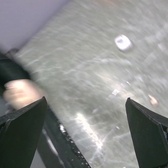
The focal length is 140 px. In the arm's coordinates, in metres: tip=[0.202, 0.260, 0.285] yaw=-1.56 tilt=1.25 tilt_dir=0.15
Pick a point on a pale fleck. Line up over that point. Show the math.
Pale fleck: at (153, 100)
Where the gripper would land: (126, 122)
Gap right in the picture ≈ 0.078 m
Gap up in the picture ≈ 0.059 m
Picture right, in the arm's axes = (cos(yaw), sin(yaw)) = (cos(-1.56), sin(-1.56)) = (0.011, -1.000)
Picture up, in the arm's axes = (-sin(yaw), cos(yaw)) = (1.000, 0.011)
Move = gap right × picture right + gap up × picture up = 0.078 × (0.011, -1.000) + 0.059 × (1.000, 0.011) = (0.060, -0.077) m
Goal = tip + move = (0.202, 0.260) + (0.060, -0.077) = (0.262, 0.183) m
Length of the move = √(0.060² + (-0.077)²) = 0.098 m
Lined up before moving (within 0.02 m)? 0.098 ≥ 0.02, so no
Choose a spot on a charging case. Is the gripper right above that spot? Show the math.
Charging case: at (123, 42)
Where the gripper would land: (126, 122)
Gap right in the picture ≈ 0.009 m (as if seen from straight overhead; perspective puts the point's pixel left of the landing spot)
Gap up in the picture ≈ 0.274 m
Picture right, in the arm's axes = (cos(yaw), sin(yaw)) = (cos(-1.56), sin(-1.56)) = (0.011, -1.000)
Picture up, in the arm's axes = (-sin(yaw), cos(yaw)) = (1.000, 0.011)
Move = gap right × picture right + gap up × picture up = 0.009 × (0.011, -1.000) + 0.274 × (1.000, 0.011) = (0.274, -0.006) m
Goal = tip + move = (0.202, 0.260) + (0.274, -0.006) = (0.476, 0.254) m
Length of the move = √(0.274² + (-0.006)²) = 0.274 m
Lined up (within 0.02 m)? 0.274 ≥ 0.02, so no
